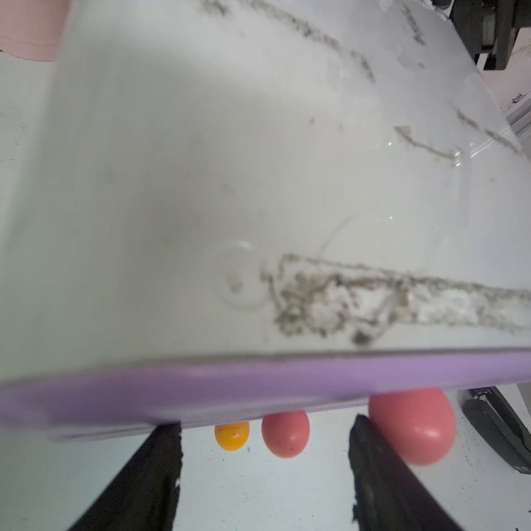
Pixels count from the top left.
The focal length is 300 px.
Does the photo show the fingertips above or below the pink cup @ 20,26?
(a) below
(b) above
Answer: a
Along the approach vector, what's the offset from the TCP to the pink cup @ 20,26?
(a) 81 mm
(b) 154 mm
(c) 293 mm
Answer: c
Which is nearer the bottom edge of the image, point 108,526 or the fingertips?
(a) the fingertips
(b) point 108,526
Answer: b
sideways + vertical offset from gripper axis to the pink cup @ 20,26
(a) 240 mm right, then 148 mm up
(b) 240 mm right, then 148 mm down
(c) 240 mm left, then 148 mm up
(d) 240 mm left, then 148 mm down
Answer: c
